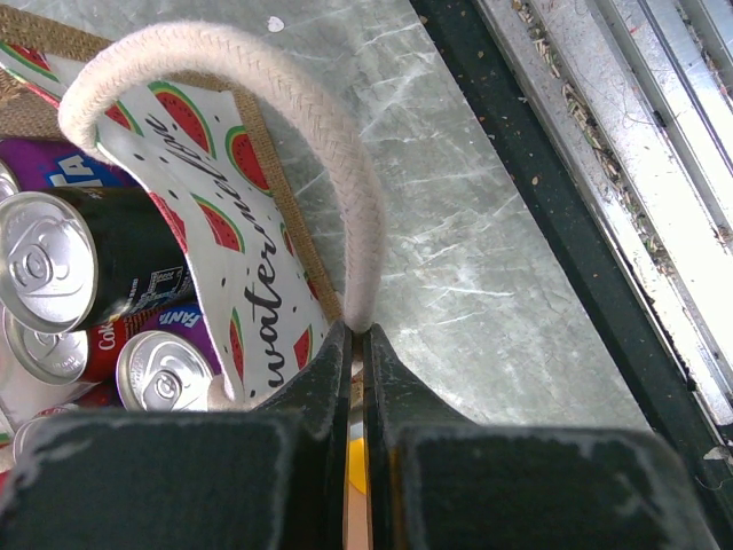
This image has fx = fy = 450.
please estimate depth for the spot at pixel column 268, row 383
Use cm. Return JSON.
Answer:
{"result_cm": 16.7}
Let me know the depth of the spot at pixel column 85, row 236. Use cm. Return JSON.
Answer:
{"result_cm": 15.3}
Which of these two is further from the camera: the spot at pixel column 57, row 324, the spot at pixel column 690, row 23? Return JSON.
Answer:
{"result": "spot at pixel column 690, row 23"}
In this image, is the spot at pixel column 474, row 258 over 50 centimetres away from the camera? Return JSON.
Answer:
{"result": false}
